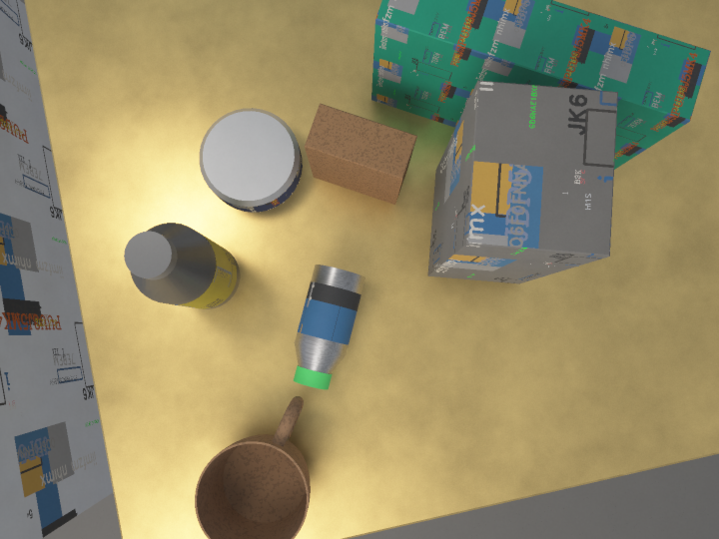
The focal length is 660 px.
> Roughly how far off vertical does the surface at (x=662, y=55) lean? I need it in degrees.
90
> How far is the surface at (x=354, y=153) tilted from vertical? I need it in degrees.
90
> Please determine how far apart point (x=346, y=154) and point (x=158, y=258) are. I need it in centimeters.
15.7
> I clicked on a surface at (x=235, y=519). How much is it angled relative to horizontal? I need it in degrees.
83
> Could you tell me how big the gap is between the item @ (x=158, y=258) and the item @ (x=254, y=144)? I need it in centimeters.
3.5
